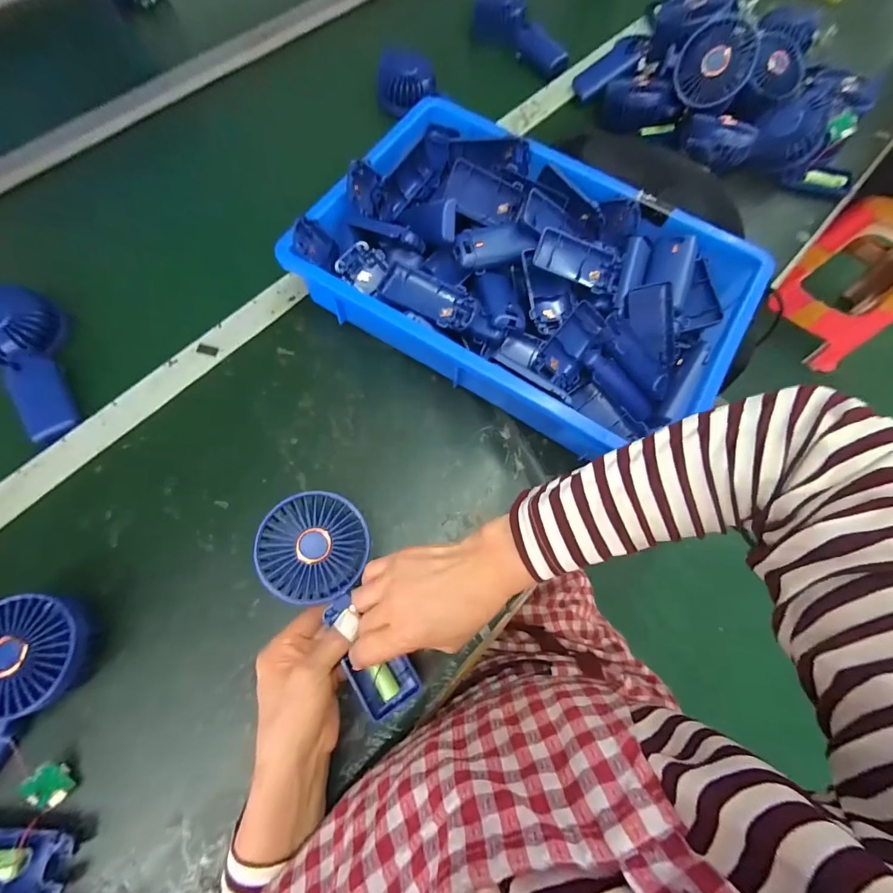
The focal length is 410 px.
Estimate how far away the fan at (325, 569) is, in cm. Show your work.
Edge pixels: (273, 508), (419, 691)
Physical size ≈ 19.1 cm
Apparent size = √((419 − 273)² + (691 − 508)²) = 234 px
Depth = focal length × physical size / apparent size = 410 × 19.1 / 234 = 33.5 cm
